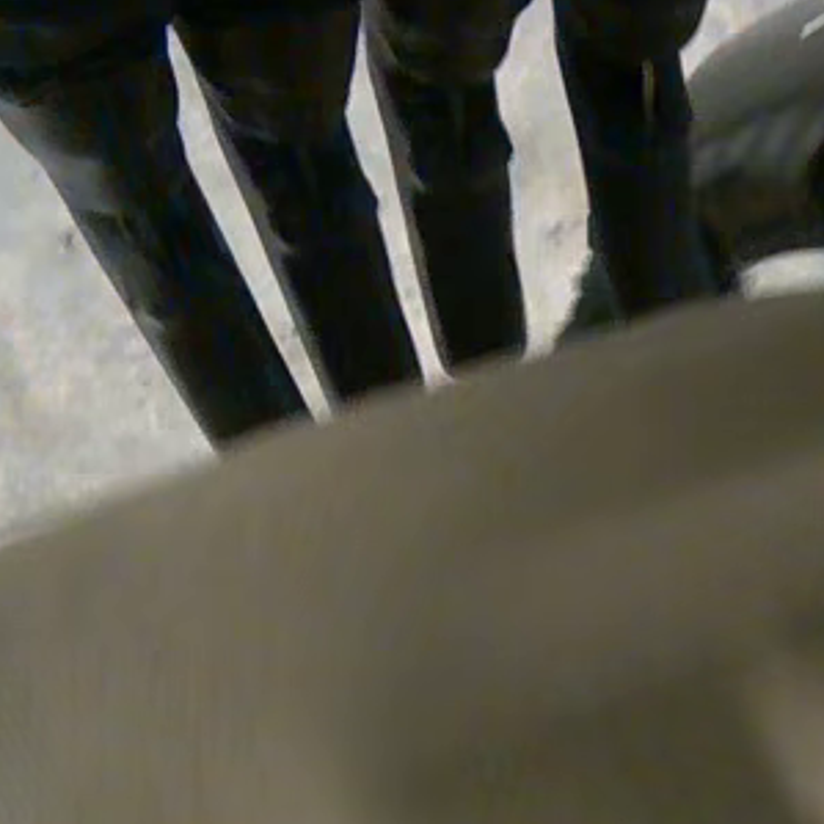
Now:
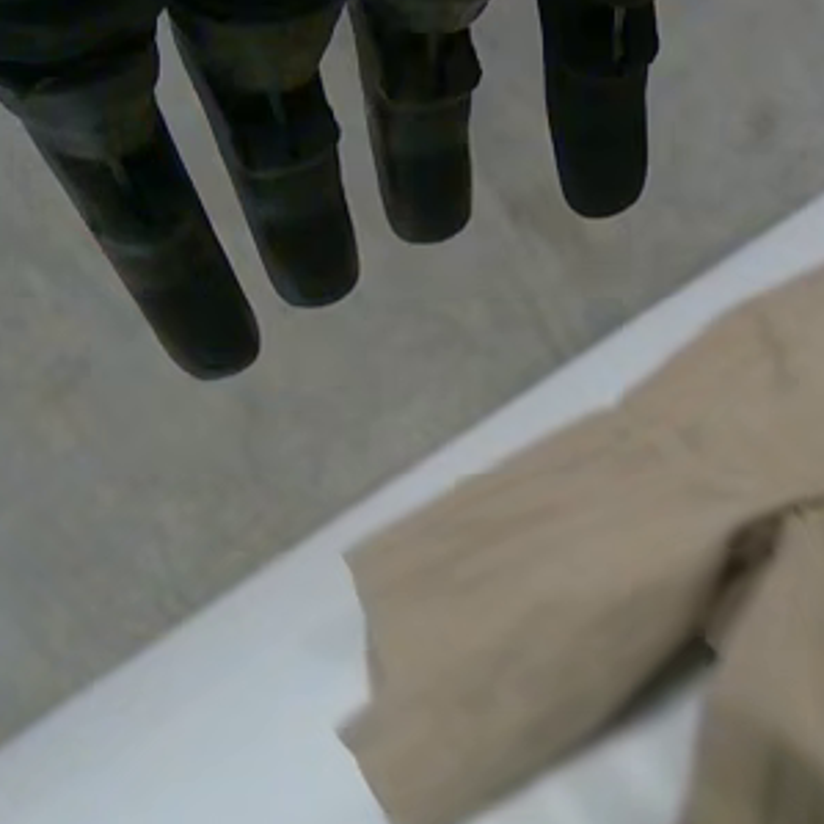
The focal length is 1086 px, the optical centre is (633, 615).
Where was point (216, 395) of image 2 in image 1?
out of view
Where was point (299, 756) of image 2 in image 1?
out of view
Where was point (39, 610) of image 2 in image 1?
out of view
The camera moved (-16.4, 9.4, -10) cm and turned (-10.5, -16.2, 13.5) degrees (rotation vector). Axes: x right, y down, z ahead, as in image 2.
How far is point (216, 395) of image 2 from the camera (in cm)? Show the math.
Same point in image 1: out of view, so can't triangulate
Estimated depth ≈ 70.7 cm
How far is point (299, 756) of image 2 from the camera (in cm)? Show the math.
Same point in image 1: out of view, so can't triangulate
Estimated depth ≈ 47.7 cm
